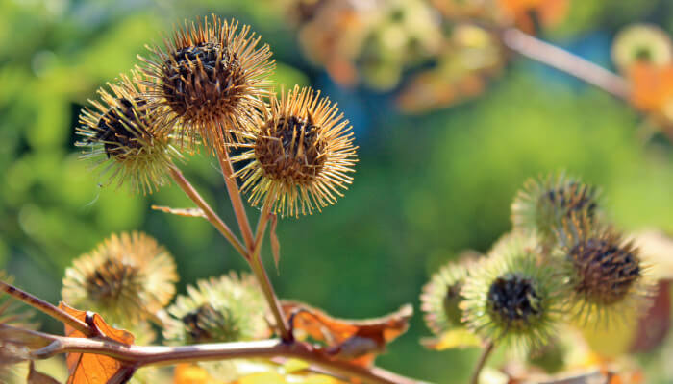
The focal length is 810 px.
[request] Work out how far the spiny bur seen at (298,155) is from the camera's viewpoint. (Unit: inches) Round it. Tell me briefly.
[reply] I'd estimate 7 inches.
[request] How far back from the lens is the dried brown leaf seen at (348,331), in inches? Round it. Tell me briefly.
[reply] The camera is 8 inches from the dried brown leaf seen at (348,331).
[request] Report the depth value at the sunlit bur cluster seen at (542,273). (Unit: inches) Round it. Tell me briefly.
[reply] Looks like 8 inches.
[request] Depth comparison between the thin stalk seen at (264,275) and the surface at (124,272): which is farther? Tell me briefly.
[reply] The surface at (124,272) is the farther one.
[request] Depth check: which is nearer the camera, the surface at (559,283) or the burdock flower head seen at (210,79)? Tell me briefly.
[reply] The burdock flower head seen at (210,79).
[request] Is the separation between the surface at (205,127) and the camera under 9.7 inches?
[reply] yes
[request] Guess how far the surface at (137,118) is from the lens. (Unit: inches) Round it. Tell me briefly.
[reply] I'd say 7 inches.
